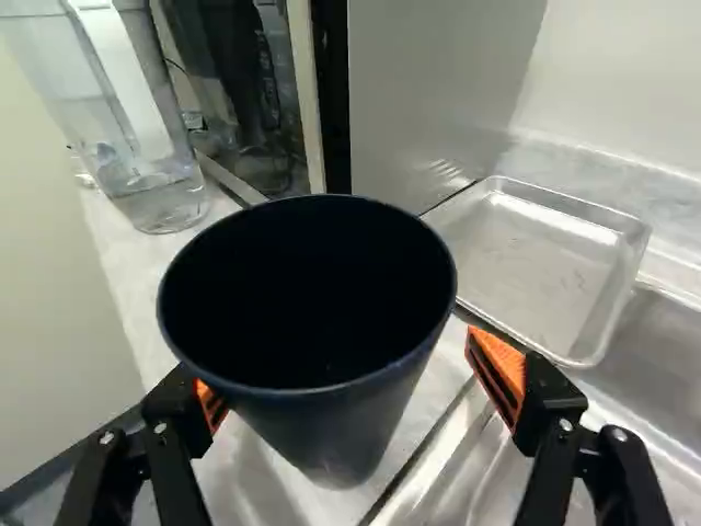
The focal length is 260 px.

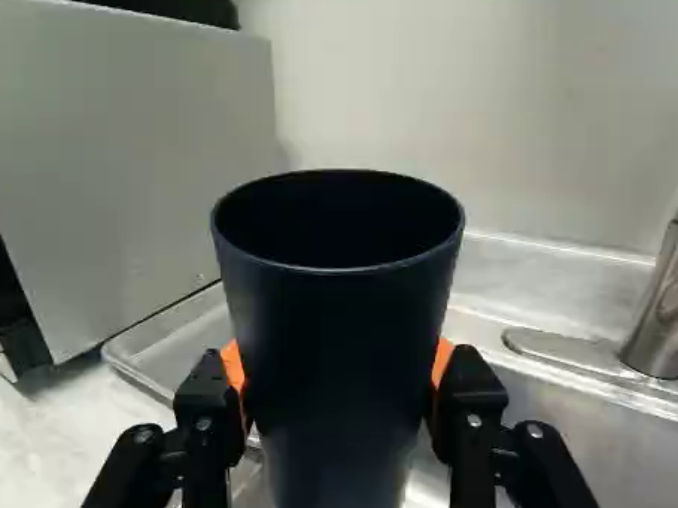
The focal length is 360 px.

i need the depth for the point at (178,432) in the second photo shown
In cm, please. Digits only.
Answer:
12.2
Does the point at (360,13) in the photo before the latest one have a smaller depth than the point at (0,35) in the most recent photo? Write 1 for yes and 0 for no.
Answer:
1
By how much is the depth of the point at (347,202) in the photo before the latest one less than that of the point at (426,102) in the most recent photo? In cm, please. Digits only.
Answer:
35.4
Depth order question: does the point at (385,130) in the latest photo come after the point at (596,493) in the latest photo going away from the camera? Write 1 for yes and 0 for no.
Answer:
1
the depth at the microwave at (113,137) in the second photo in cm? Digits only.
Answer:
32.6
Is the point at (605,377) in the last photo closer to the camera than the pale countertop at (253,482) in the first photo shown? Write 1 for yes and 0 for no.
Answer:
0
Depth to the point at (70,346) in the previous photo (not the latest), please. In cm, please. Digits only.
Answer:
66.5
